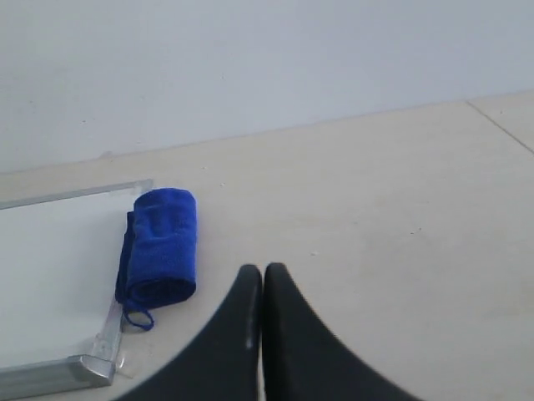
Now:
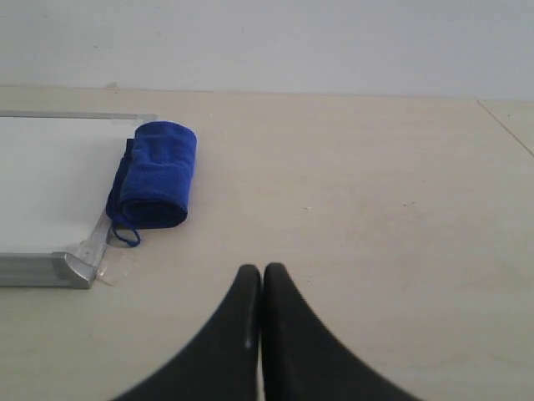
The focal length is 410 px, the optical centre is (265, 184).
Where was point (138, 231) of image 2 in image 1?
[150, 312]
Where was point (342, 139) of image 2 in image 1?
[338, 170]
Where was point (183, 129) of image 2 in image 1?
[180, 193]
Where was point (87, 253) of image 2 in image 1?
[103, 347]
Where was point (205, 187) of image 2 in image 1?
[210, 249]
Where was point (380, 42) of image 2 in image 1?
[359, 65]
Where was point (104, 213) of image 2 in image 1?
[114, 299]
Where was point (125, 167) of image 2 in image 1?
[128, 246]
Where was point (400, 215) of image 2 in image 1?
[409, 245]
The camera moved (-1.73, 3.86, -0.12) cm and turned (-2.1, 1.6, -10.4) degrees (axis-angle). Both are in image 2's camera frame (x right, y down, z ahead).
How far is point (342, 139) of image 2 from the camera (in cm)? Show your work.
In image 1: (338, 170)
Lens distortion: small
With the camera's turn undone = (338, 170) rotated by (2.1, -1.6, 10.4) degrees = (329, 167)
Shift in y = 167 - 139 = 28 px
Pixels from centre = 167 - 184 = -17 px
Depth = (focal length × move down - pixels from centre × move ahead) / shift = (410 × 3.86 - (-17) × (-0.12)) / 28 = (1582.6 - 2.04) / 28 = 1580.56 / 28 = 56.4 cm
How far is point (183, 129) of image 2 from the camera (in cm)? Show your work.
In image 1: (180, 193)
Lens distortion: small
With the camera's turn undone = (180, 193) rotated by (2.1, -1.6, 10.4) degrees = (169, 161)
Shift in y = 161 - 129 = 32 px
Pixels from centre = 161 - 184 = -23 px
Depth = (focal length × move down - pixels from centre × move ahead) / shift = (410 × 3.86 - (-23) × (-0.12)) / 32 = (1582.6 - 2.76) / 32 = 1579.84 / 32 = 49.4 cm
